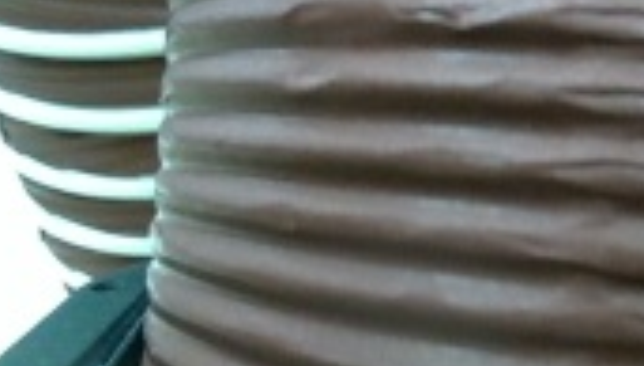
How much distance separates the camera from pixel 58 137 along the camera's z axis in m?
0.156

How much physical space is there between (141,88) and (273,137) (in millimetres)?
88

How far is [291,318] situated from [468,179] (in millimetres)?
17

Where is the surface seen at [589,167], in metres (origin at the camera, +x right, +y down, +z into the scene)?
(0.017, -0.001, 0.050)

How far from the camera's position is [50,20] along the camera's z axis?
14.0cm

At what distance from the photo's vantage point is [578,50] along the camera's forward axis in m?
0.051

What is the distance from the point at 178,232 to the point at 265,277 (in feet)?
0.041

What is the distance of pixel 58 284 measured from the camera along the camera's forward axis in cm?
25.1

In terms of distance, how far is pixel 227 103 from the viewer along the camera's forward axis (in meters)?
0.067

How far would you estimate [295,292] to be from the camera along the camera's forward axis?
0.059 m

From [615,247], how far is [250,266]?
0.088 ft

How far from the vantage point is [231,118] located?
0.217 ft

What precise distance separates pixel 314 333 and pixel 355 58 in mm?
19

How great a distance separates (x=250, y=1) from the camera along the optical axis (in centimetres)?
6.5

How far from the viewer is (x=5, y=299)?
248 mm

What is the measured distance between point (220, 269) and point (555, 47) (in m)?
0.030

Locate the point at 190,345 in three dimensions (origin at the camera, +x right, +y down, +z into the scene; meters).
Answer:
(-0.010, 0.013, 0.067)

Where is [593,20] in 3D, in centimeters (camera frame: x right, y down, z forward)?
(1.7, -1.0, 5.1)
